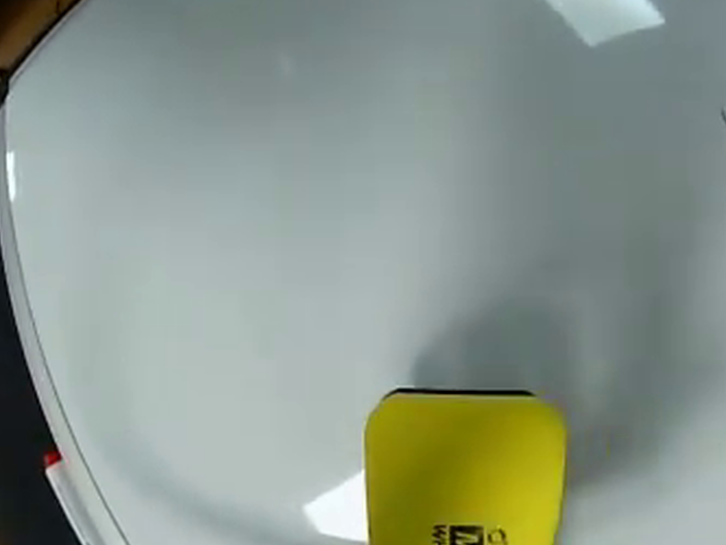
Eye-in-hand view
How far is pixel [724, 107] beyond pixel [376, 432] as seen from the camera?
Relative to pixel [376, 432], pixel [724, 107] is further back by 1.4in.
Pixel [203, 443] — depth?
The distance from the camera to pixel [203, 443] is 6.7in.
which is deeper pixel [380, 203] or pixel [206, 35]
Between pixel [206, 35] and pixel [380, 203], the one that lies farther from the camera is pixel [206, 35].
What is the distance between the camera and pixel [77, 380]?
Along the camera's viewing axis, pixel [77, 380] is 7.6in out.
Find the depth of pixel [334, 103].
From the viewpoint of this photo, pixel [334, 103] is 6.9in away.
